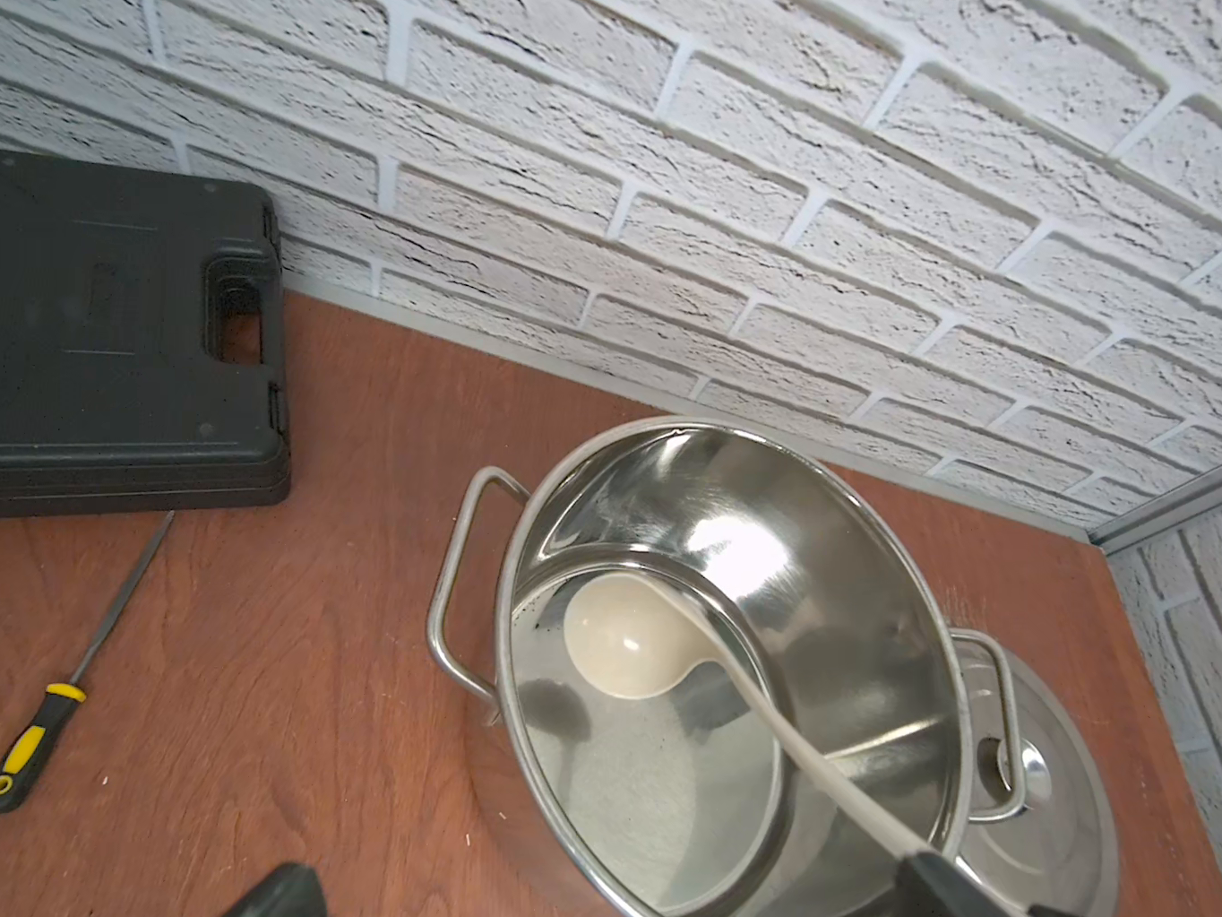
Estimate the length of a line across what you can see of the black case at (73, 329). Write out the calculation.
Real size ≈ 22.8 cm
Edges: (66, 161), (81, 512)
Apparent size = √((81 − 66)² + (512 − 161)²) = 351 px
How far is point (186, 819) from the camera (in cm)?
33.2
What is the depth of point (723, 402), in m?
0.62
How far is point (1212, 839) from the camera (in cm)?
61.0
